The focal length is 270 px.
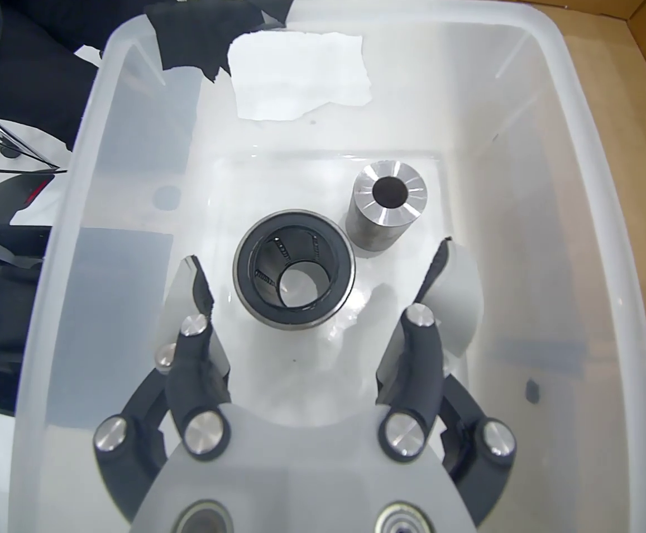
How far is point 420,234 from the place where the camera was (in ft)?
0.602

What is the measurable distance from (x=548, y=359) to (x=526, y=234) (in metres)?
0.053

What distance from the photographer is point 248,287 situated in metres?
0.109

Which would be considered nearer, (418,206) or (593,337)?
(593,337)

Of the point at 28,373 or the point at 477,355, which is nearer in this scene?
the point at 28,373

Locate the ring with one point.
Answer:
[293, 269]

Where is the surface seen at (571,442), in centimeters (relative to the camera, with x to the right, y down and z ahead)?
(8.9, 6.3, 9.2)

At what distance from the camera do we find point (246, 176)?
0.192 meters

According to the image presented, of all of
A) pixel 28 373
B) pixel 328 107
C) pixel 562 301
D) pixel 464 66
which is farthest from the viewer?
pixel 328 107

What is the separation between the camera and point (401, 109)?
0.502ft

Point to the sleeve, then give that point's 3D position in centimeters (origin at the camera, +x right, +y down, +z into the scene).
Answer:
[387,205], at (3.4, -3.3, 14.2)

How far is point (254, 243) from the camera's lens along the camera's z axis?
0.113 metres

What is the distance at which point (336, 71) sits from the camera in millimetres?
127

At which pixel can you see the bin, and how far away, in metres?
[554,189], 0.100 metres

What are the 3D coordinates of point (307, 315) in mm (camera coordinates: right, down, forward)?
(-7, 19, 106)

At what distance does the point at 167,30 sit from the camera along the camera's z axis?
0.106 metres

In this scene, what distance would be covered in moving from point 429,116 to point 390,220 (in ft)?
0.265

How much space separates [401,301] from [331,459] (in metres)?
0.130

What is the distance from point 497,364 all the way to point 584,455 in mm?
55

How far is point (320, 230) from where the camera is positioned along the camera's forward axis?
11.3 centimetres
